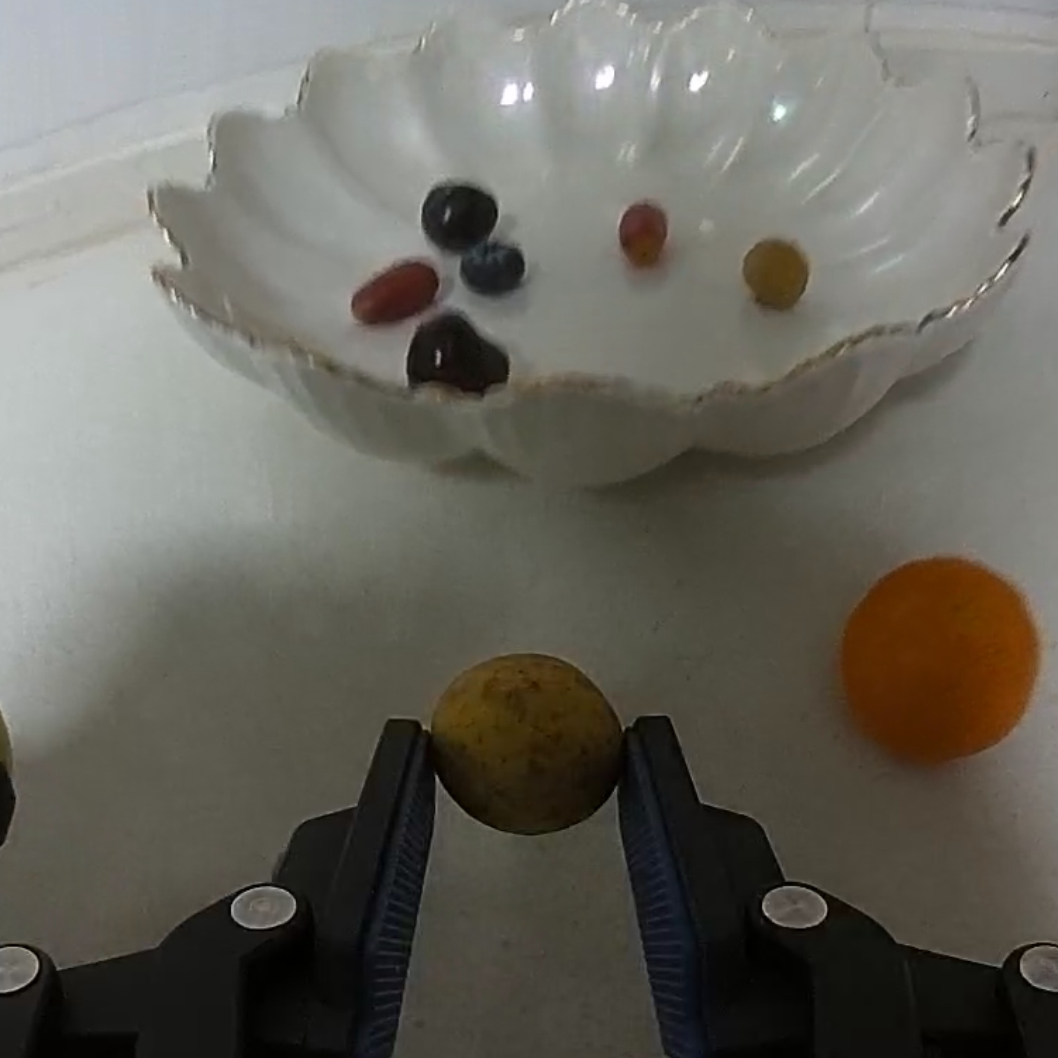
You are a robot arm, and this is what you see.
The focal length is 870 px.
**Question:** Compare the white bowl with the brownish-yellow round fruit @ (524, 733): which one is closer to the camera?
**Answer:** The brownish-yellow round fruit

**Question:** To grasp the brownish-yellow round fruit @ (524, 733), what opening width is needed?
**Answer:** 2.6 cm

